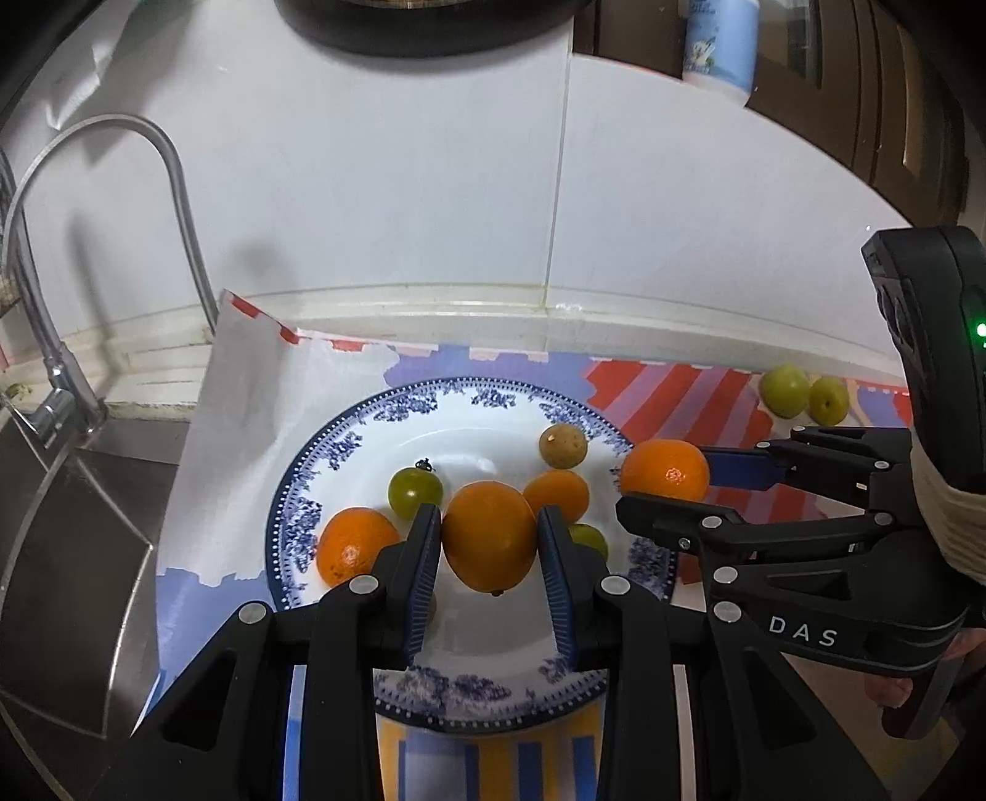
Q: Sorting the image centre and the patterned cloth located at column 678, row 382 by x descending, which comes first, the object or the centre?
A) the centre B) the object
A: B) the object
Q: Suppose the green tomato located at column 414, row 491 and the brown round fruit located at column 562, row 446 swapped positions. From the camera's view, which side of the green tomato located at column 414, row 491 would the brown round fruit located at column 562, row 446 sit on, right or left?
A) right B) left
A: B) left
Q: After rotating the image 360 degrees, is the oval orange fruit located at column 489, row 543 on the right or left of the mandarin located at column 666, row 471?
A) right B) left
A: B) left
